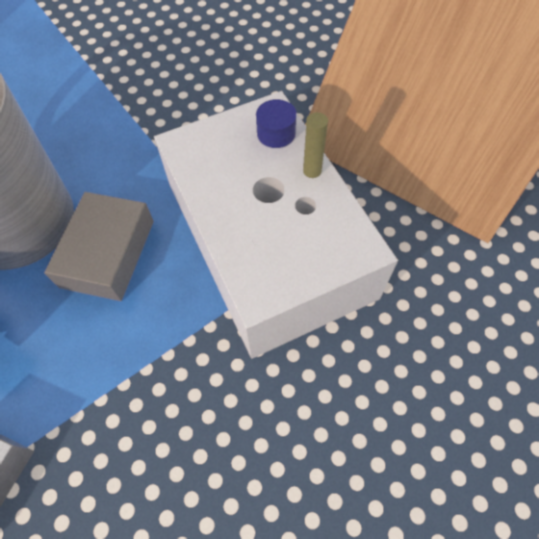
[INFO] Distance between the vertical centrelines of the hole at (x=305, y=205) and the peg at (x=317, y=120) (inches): 1.1
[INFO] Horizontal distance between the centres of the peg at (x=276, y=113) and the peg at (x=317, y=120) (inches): 1.5
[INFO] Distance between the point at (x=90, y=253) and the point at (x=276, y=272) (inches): 5.1
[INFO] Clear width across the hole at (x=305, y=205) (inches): 0.5
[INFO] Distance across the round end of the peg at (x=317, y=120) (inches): 0.5
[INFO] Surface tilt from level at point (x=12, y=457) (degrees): 90
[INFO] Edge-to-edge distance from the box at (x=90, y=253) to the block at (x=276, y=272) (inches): 0.9
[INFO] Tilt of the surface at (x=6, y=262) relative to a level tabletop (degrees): 88
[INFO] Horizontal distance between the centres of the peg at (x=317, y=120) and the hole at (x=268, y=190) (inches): 1.2
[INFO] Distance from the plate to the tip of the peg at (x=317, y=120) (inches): 1.7
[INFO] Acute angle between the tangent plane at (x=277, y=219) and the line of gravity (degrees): 90
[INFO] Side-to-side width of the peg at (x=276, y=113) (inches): 1.0
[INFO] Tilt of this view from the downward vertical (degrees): 27
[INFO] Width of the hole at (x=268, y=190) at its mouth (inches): 0.8
